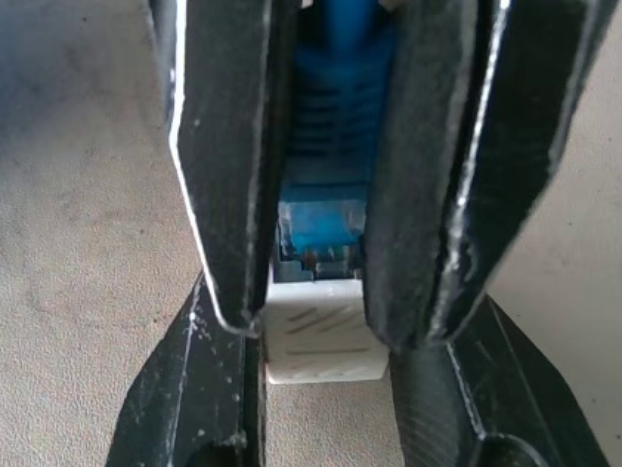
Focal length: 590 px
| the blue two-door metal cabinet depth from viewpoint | No blue two-door metal cabinet visible |
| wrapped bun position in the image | Not found |
